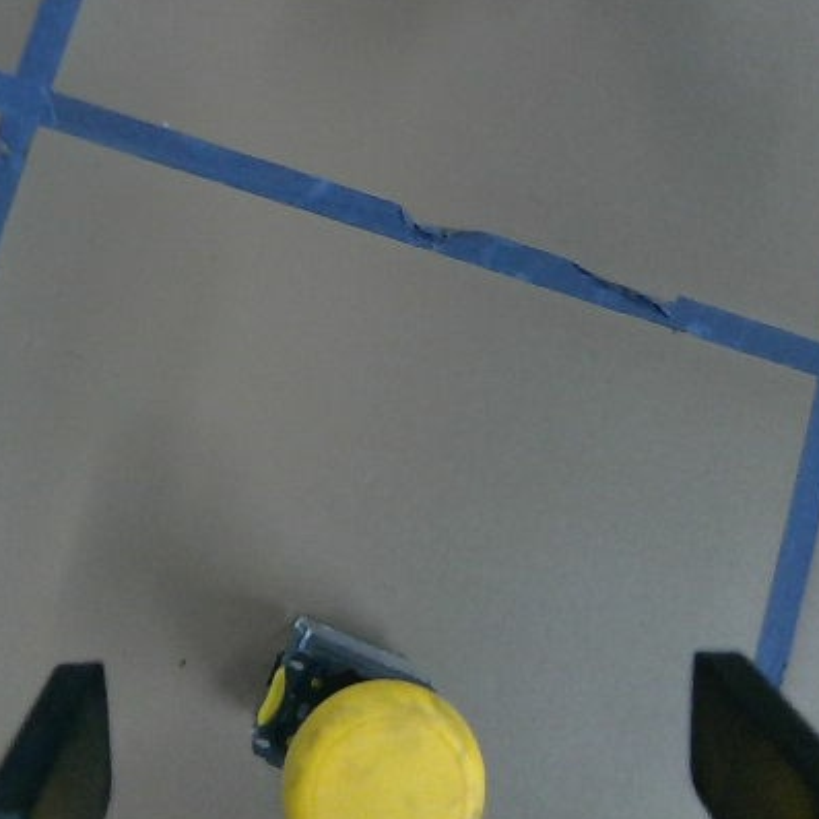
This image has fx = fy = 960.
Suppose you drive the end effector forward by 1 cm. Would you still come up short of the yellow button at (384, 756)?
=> Yes.
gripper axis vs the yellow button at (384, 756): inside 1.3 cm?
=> No.
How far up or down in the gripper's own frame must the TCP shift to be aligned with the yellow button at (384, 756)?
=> 2.6 cm down.
